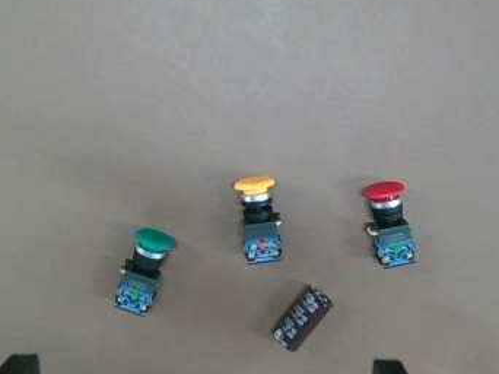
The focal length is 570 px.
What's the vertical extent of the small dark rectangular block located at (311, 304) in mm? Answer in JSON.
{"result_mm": 28}
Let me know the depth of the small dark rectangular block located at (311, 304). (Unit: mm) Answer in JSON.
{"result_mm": 545}
